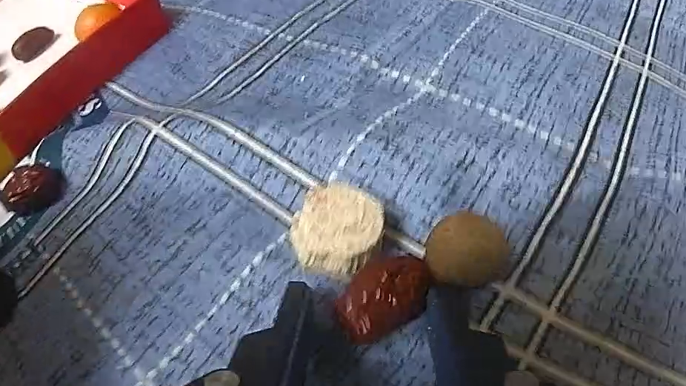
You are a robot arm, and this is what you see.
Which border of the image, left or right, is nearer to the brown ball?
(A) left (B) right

(B)

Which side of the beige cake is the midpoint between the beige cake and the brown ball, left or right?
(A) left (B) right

(B)

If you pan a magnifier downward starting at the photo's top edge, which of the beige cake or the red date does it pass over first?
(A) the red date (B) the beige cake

(B)

